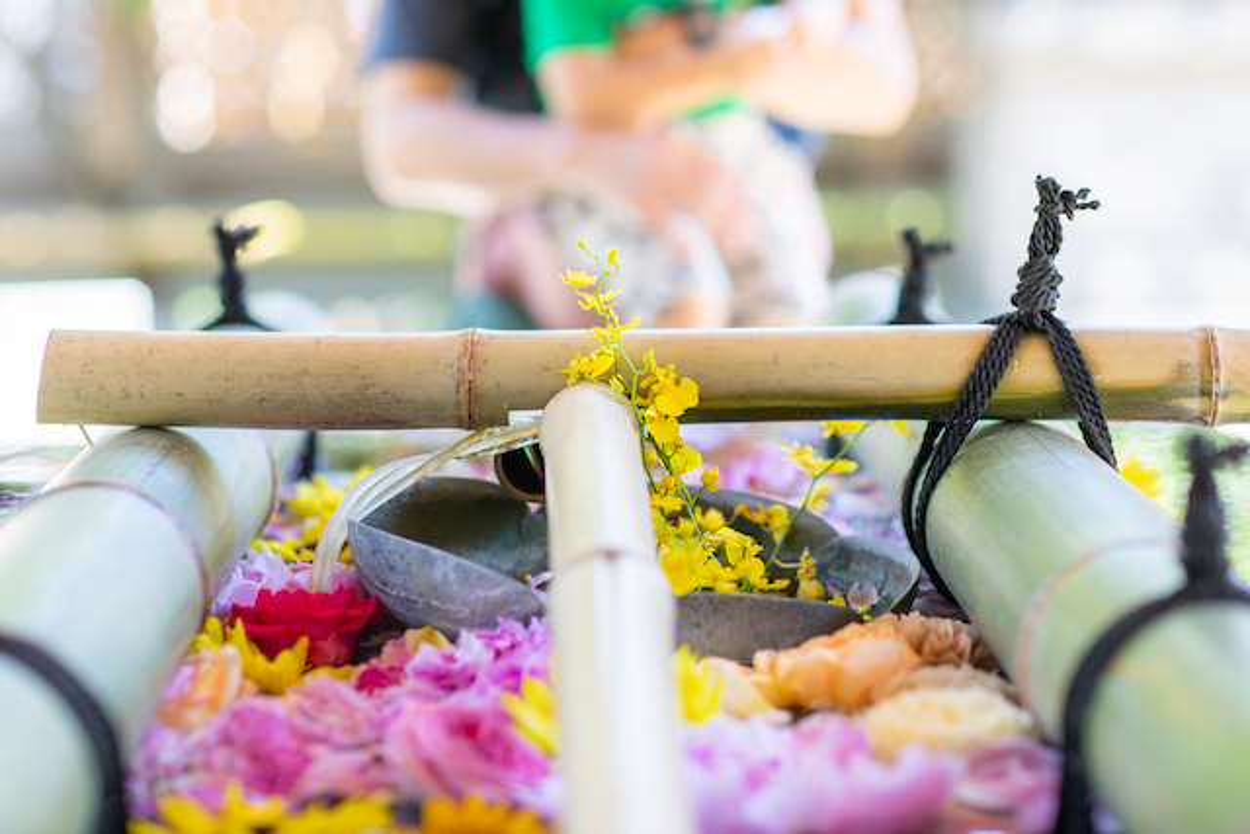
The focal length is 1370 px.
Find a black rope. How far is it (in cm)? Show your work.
Location: (997, 362)
Opposite edges: (922, 561), (1086, 190)
Span in the image = √((1086 - 922)² + (561 - 190)²) = 406 px
Actual span ≈ 19.8 cm
Distance from the camera = focal length · actual span / span in the image = 1370 · 19.8 / 406 = 66.8 cm
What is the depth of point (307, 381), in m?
0.678
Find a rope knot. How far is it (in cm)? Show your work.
Location: (1047, 247)
Opposite edges: (1028, 315), (1063, 188)
Span in the image = √((1063 - 1028)² + (315 - 188)²) = 132 px
Actual span ≈ 6.4 cm
Distance from the camera = focal length · actual span / span in the image = 1370 · 6.4 / 132 = 66.4 cm
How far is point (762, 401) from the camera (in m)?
0.680
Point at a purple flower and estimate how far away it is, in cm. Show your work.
Location: (469, 754)
Opposite edges: (387, 731), (557, 786)
Span in the image = √((557 - 387)² + (786 - 731)²) = 179 px
Actual span ≈ 6.8 cm
Distance from the camera = focal length · actual span / span in the image = 1370 · 6.8 / 179 = 52.0 cm
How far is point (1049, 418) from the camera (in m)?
0.681
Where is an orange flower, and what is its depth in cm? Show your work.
Location: (834, 668)
Opposite edges: (762, 688), (918, 655)
Span in the image = √((918 - 762)² + (688 - 655)²) = 159 px
Actual span ≈ 6.7 cm
Distance from the camera = focal length · actual span / span in the image = 1370 · 6.7 / 159 = 57.7 cm
